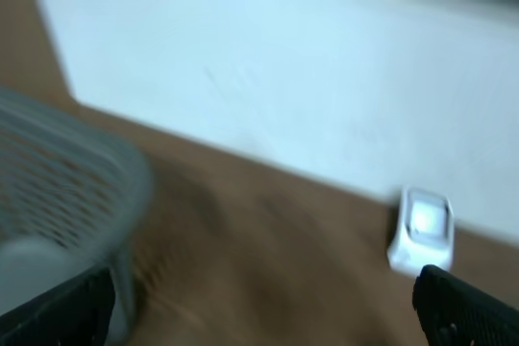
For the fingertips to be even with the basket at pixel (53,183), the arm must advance 23.0 centimeters.
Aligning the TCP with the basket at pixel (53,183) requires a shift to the left.
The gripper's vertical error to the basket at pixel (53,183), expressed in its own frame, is 8.8 centimeters down.
